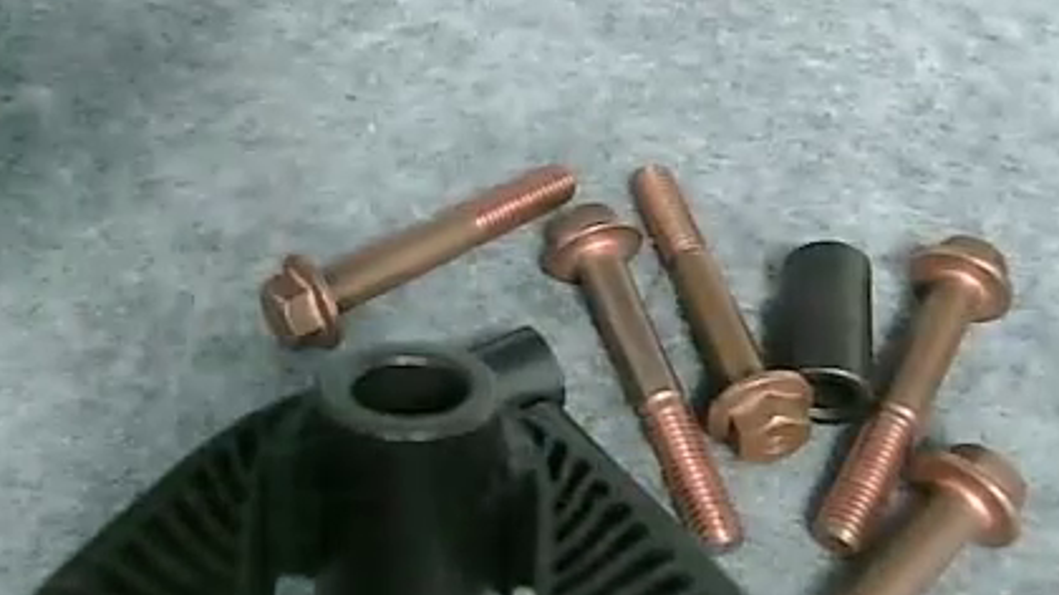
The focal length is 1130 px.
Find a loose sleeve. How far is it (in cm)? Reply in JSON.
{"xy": [820, 321], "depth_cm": 21.8}
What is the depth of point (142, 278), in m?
0.23
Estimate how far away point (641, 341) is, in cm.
21.9
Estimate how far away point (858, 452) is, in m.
0.21
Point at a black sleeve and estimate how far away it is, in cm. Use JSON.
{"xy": [407, 581], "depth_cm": 11.7}
